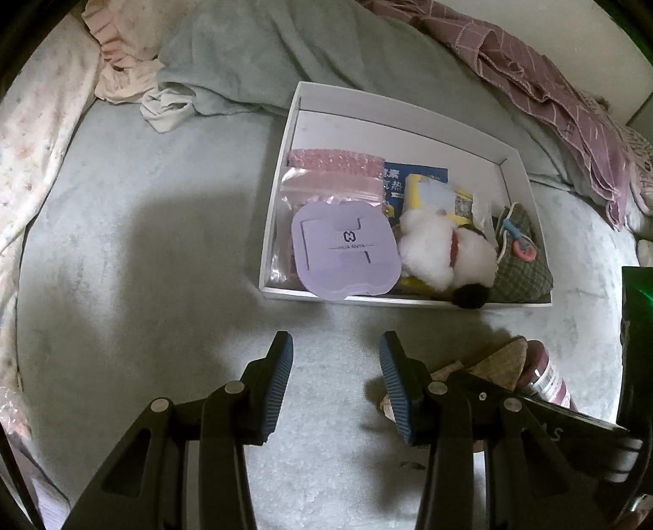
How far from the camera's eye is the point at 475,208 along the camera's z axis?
0.204 metres

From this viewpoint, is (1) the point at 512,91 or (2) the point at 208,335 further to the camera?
(1) the point at 512,91

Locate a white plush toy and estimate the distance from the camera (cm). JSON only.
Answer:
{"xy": [439, 249], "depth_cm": 15.5}

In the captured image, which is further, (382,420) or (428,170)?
(428,170)

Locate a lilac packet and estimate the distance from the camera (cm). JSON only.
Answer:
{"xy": [344, 251], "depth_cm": 14.9}

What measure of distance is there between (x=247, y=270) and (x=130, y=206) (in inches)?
5.88

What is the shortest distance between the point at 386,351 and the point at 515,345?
0.433ft

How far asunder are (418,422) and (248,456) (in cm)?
14.6

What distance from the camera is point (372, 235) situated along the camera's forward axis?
15.4 centimetres

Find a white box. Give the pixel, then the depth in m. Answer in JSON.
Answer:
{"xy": [282, 173], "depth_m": 0.182}

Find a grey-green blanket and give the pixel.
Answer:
(286,41)

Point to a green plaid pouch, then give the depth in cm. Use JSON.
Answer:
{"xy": [520, 262], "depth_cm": 17.8}

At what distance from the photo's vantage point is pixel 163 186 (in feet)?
0.701

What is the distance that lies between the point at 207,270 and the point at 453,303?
183 mm

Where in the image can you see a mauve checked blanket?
(554, 97)

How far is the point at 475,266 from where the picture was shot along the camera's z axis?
0.157 metres

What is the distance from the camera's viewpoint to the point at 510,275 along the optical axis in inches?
6.82

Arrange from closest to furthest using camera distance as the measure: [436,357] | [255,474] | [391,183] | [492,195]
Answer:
[255,474]
[436,357]
[391,183]
[492,195]

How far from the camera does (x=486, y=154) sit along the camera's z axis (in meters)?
0.256

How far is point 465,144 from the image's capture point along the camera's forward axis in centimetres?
25.0

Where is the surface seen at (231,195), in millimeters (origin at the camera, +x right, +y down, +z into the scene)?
(-86, -62, 217)

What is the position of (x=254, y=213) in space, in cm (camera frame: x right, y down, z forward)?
(-6.1, -4.4, 21.4)

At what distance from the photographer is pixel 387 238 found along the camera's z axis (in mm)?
154
